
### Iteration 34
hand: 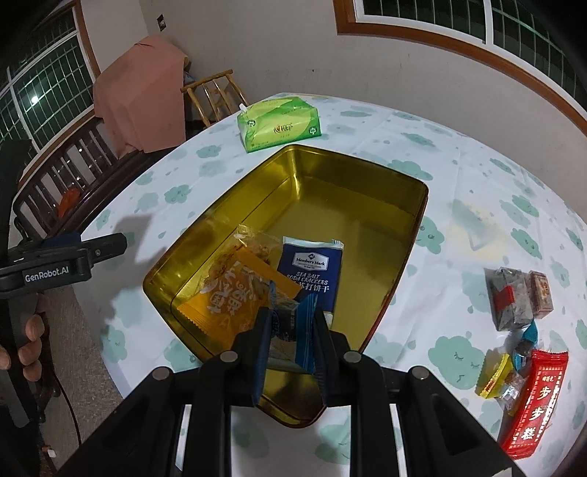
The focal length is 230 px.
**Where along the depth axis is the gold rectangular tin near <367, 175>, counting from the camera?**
about 22.7 centimetres


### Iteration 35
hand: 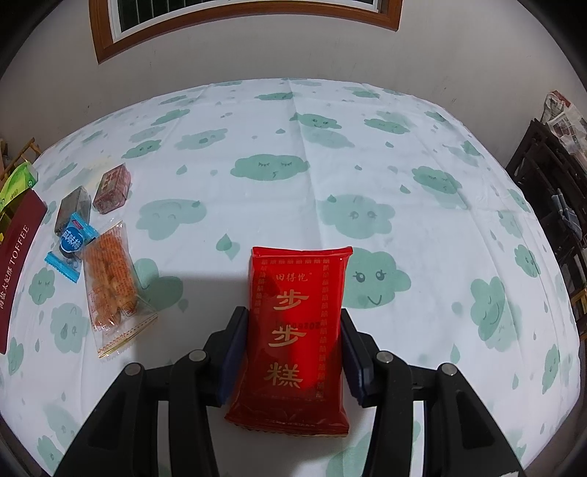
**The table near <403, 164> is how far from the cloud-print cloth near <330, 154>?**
about 8.4 centimetres

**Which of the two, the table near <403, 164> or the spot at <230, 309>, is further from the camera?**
the table near <403, 164>

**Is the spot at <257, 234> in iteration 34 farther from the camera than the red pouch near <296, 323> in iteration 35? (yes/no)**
yes

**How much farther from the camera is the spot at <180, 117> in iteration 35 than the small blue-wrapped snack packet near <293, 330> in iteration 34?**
16.1 centimetres


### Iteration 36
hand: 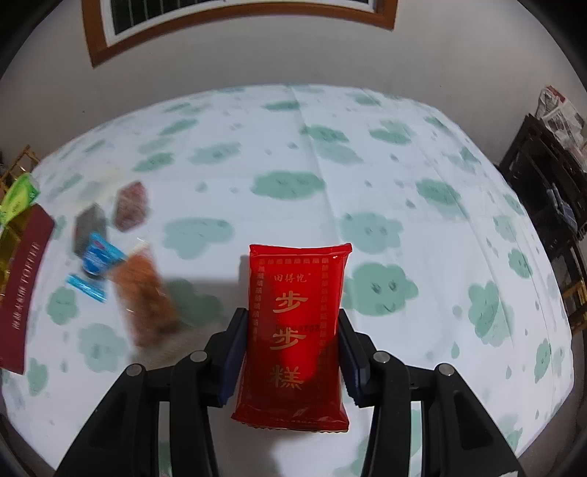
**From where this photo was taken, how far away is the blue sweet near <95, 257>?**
about 14.1 centimetres


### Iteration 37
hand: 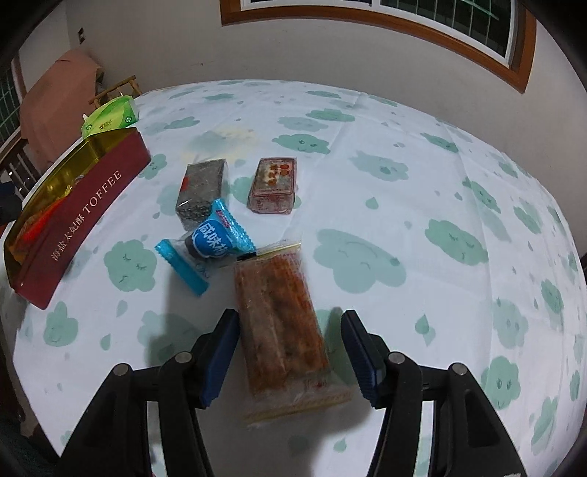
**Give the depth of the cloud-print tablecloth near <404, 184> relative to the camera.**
about 19.6 centimetres

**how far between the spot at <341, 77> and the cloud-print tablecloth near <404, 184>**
about 97.7 centimetres

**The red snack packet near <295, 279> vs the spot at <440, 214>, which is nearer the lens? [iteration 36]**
the red snack packet near <295, 279>


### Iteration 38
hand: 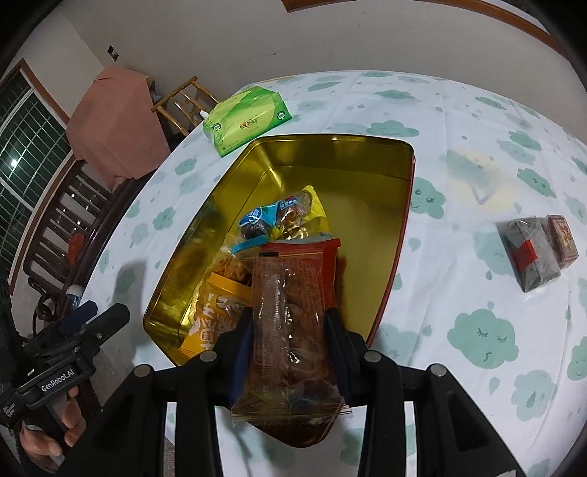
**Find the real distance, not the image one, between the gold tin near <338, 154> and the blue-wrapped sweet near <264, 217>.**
about 10.0 centimetres

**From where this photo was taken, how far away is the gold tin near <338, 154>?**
about 20.9 centimetres

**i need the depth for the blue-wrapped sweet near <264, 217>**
about 19.0 centimetres


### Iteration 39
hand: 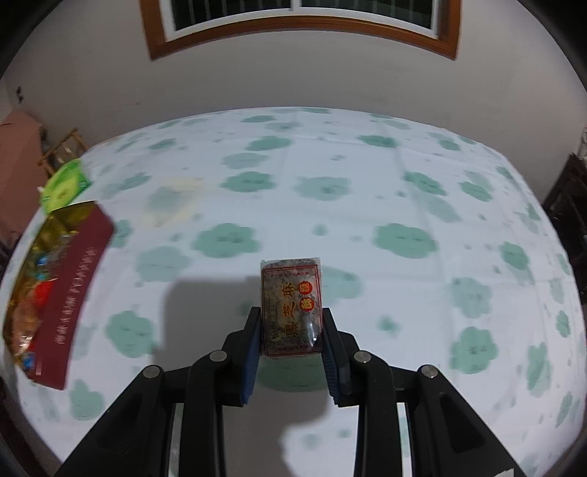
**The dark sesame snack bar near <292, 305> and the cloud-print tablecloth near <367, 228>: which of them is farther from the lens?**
the cloud-print tablecloth

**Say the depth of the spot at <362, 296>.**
about 17.4 centimetres

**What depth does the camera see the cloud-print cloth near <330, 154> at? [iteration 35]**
about 21.2 centimetres

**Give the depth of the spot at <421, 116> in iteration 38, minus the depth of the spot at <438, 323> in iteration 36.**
8.9 centimetres

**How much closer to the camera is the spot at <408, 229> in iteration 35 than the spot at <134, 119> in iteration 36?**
18.0 centimetres

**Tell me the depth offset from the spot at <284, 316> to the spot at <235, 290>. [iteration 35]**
about 2.7 centimetres

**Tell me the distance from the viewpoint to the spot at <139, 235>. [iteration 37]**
about 16.5 centimetres

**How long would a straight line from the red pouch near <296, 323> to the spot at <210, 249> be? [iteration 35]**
about 8.2 centimetres

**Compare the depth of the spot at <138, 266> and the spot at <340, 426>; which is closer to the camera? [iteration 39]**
the spot at <340, 426>

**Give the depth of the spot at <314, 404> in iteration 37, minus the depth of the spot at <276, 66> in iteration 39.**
-64.2 centimetres

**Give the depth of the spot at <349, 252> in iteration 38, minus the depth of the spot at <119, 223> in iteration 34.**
-12.8 centimetres

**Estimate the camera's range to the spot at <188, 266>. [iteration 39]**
about 19.8 centimetres

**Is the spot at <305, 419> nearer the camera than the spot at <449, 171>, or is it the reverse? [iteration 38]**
the spot at <305, 419>

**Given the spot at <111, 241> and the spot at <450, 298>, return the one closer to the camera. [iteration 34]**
the spot at <111, 241>

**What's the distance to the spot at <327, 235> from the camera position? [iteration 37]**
about 16.2 centimetres

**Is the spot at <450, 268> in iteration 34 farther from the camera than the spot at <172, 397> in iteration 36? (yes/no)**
yes

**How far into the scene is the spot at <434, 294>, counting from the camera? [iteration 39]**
about 16.9 centimetres

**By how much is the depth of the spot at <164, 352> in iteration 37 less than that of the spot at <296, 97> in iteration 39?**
73.7 centimetres

